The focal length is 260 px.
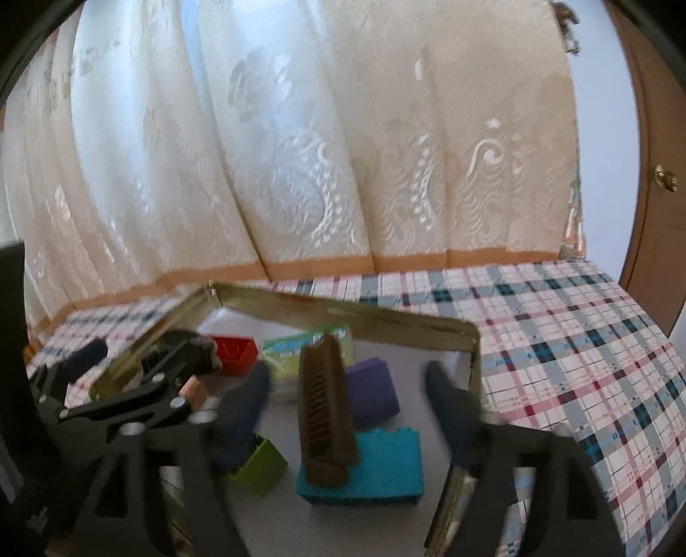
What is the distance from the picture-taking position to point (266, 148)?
0.828ft

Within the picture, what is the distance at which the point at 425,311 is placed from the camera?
276 millimetres

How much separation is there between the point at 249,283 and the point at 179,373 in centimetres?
25.3

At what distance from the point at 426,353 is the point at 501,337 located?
8.8 centimetres

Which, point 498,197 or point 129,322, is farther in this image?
point 129,322

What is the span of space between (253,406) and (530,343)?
246 millimetres

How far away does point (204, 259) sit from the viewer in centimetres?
34.9

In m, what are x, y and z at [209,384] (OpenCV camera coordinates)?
(-0.126, 0.083, 0.210)

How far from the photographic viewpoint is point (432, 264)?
33.3 cm

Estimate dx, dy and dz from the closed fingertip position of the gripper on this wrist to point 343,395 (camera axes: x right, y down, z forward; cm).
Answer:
(-0.2, 1.8, 0.8)

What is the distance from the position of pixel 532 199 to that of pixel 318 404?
349mm

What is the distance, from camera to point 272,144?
0.248 m

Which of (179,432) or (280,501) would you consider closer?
(179,432)

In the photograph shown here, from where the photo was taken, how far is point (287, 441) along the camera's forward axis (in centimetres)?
16.1

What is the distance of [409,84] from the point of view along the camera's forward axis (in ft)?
0.679

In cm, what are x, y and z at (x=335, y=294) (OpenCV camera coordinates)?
(-1.3, -0.1, 32.2)

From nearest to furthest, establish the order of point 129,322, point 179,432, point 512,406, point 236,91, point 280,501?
point 179,432 < point 280,501 < point 512,406 < point 236,91 < point 129,322

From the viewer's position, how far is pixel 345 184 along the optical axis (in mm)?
277

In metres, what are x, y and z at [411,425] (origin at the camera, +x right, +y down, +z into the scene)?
(0.044, 0.088, 0.160)

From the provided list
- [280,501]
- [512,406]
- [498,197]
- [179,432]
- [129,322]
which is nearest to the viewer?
[179,432]

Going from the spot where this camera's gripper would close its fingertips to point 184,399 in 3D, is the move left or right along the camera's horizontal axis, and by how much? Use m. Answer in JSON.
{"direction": "left", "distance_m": 0.072}

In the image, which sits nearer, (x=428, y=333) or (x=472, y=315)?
(x=428, y=333)

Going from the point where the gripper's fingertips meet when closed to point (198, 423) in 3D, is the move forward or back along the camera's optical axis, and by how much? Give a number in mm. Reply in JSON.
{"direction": "back", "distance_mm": 63}

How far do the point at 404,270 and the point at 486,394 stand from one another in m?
0.200

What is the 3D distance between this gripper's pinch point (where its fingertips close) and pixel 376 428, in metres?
0.066

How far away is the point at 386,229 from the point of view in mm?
316

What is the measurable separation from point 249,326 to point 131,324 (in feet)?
0.820
